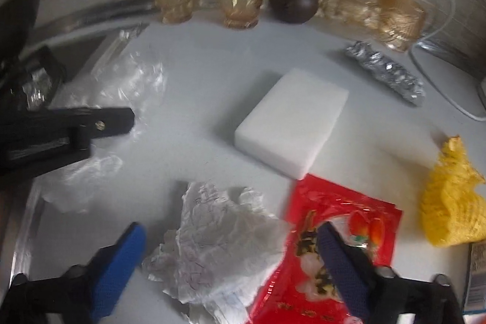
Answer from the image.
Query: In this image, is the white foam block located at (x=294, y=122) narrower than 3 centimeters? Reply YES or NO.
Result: NO
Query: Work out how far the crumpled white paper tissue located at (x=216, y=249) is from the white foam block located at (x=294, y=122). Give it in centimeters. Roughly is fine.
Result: 11 centimeters
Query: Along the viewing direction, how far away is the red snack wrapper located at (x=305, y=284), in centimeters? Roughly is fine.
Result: 12 centimeters
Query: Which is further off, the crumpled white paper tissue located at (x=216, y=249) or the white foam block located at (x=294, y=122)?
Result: the white foam block
